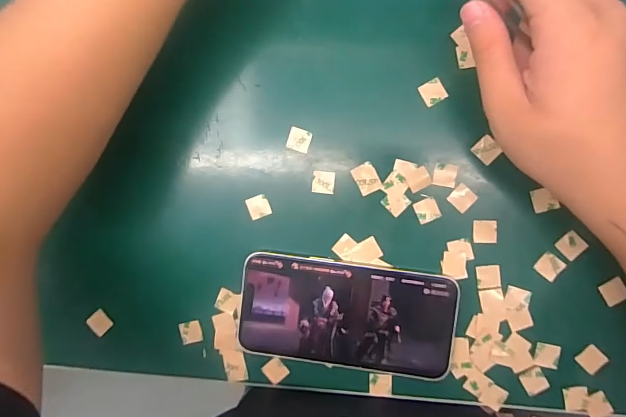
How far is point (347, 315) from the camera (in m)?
0.285
